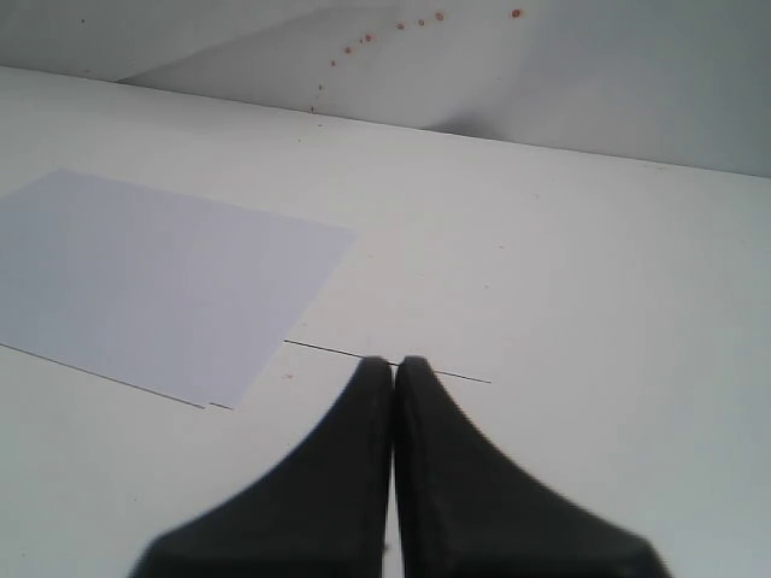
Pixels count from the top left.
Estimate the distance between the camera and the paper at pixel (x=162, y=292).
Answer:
~42.7 cm
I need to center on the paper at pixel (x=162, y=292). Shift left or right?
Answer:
Left
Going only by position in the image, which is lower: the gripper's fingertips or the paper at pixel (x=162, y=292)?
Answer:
The gripper's fingertips
